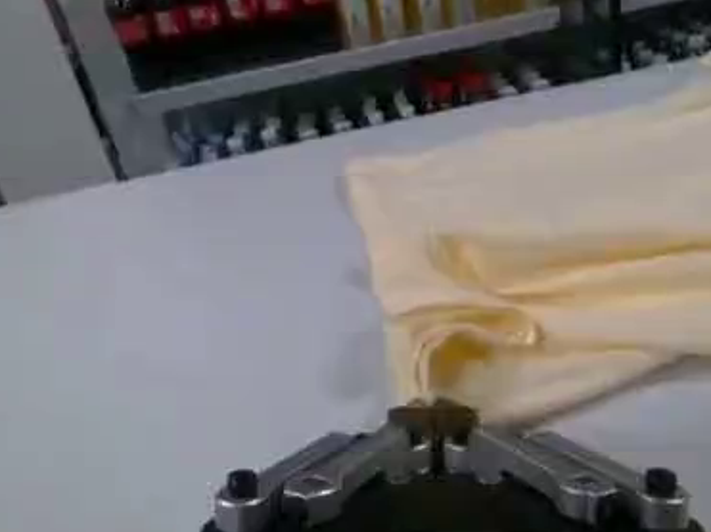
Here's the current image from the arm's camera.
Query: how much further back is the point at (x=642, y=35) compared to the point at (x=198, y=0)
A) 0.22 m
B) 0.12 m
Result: A) 0.22 m
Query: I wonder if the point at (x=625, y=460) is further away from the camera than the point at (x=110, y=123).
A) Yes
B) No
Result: B) No
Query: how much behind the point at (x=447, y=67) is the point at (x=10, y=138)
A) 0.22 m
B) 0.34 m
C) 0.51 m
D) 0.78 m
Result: C) 0.51 m
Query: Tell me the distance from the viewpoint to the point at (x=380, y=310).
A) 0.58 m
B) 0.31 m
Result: B) 0.31 m
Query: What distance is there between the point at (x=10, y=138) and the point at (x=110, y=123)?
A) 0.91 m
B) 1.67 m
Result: A) 0.91 m
